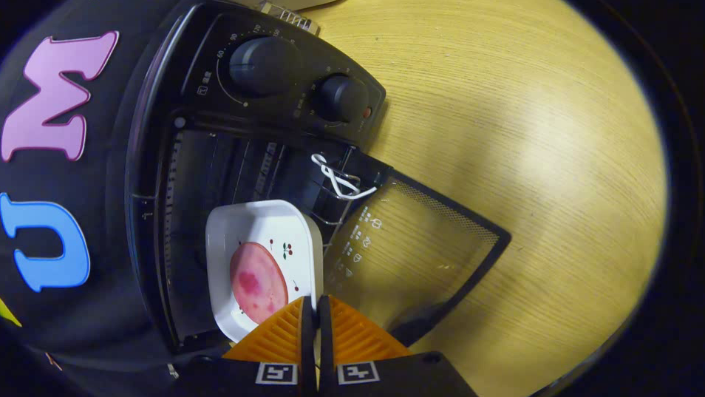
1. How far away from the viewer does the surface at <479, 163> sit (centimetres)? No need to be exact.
Roughly 18cm from the viewpoint.
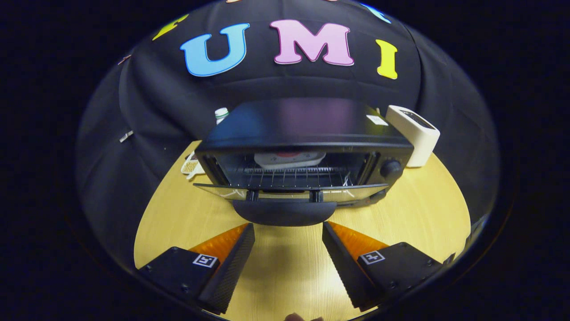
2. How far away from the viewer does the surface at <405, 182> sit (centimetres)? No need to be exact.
Roughly 31cm from the viewpoint.
